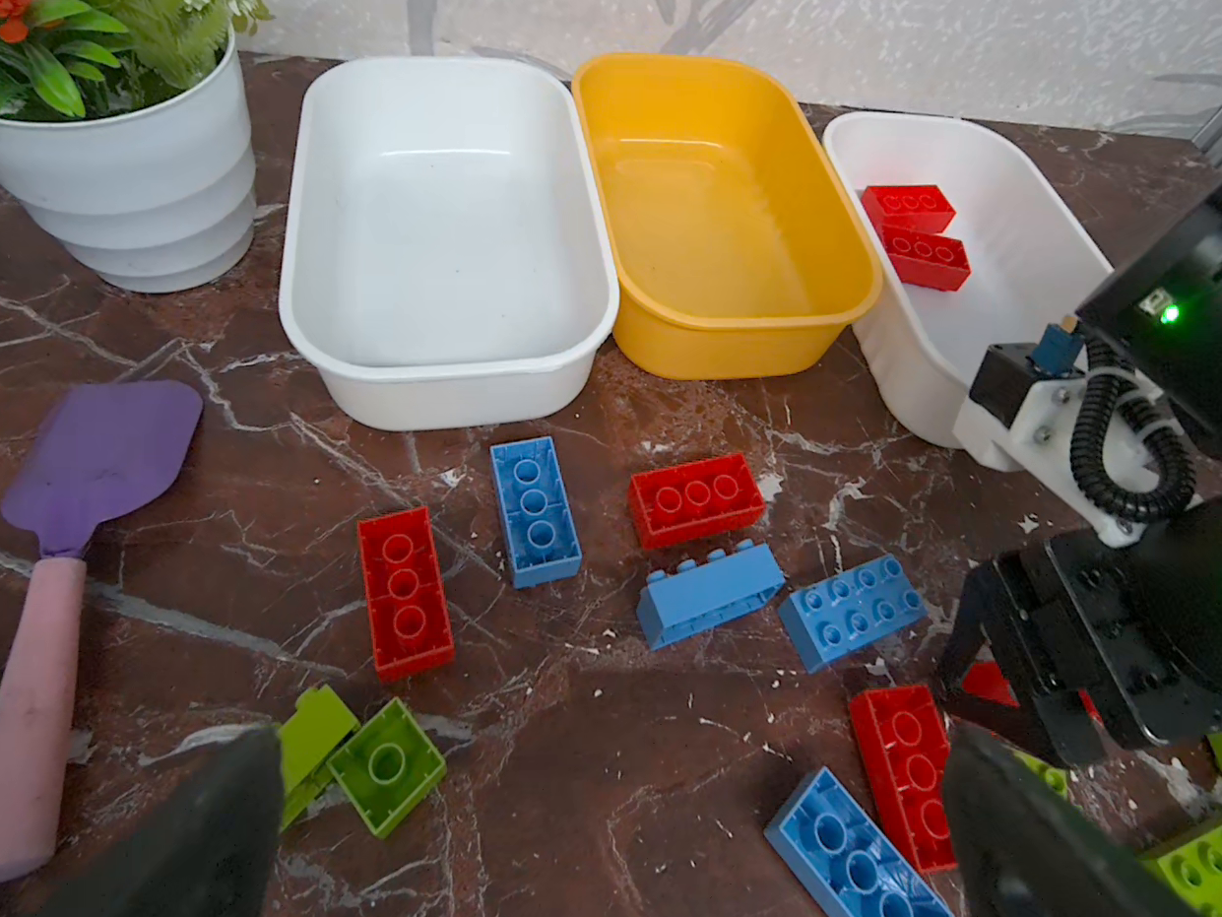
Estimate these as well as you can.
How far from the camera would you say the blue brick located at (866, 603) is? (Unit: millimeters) 322 millimeters
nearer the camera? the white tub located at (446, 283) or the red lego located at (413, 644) the red lego
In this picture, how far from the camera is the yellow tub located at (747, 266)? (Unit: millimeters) 466 millimeters
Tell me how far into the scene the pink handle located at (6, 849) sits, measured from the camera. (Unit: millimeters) 220 millimeters
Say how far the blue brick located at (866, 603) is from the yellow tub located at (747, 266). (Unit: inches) 9.1 inches
